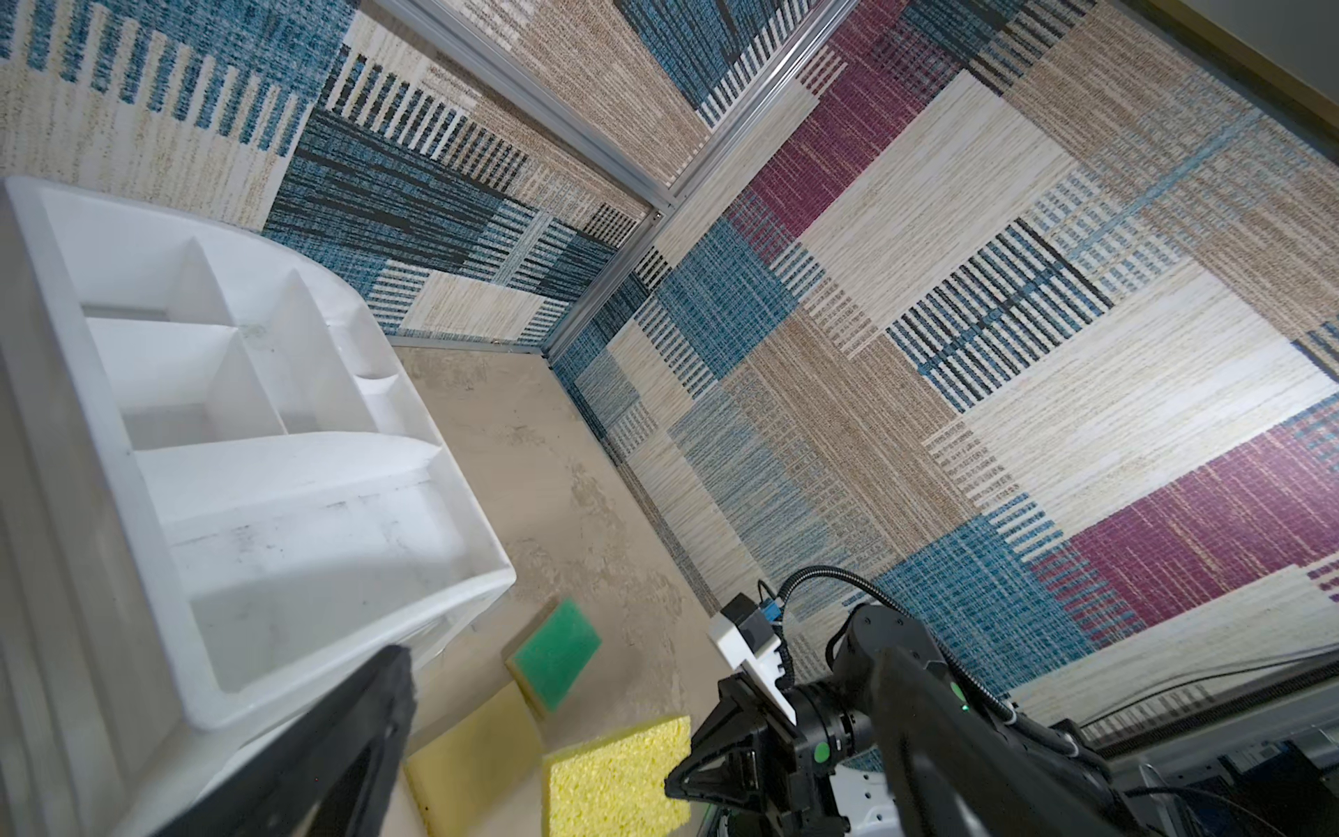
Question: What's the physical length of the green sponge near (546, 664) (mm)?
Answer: 114 millimeters

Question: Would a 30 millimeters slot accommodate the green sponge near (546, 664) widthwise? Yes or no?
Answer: No

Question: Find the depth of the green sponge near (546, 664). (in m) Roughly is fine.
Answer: 0.52 meters

